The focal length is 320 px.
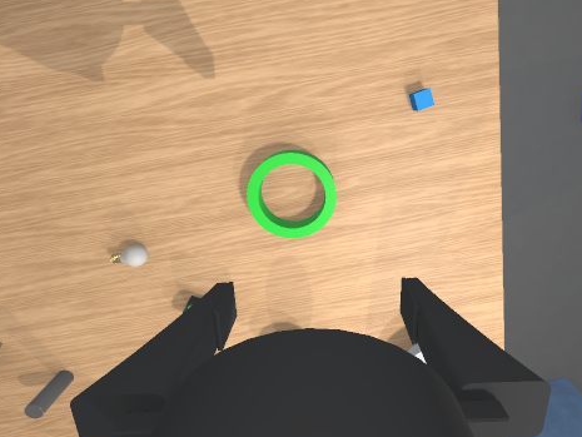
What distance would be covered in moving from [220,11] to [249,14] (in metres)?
0.029

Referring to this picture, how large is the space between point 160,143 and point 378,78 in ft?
0.835

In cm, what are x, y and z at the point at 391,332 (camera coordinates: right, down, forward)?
(14.4, 15.9, 44.5)

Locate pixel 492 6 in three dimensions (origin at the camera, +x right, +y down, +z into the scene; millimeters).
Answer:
(212, -224, 292)

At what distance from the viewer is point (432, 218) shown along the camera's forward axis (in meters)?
0.380

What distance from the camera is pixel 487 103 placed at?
0.326m

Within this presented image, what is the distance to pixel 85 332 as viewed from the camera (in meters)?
0.472

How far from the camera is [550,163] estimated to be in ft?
3.988

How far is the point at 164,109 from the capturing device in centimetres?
35.8

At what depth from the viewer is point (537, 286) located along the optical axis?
1.428 meters

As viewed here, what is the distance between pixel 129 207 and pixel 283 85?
0.761 feet

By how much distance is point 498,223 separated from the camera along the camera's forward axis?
1.234ft

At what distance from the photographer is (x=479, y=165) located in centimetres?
35.2

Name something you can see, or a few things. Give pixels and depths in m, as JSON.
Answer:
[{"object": "cube", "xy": [421, 99], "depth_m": 0.314}, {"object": "bulb", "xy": [130, 256], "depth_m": 0.398}, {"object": "cylinder", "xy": [49, 395], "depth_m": 0.463}]
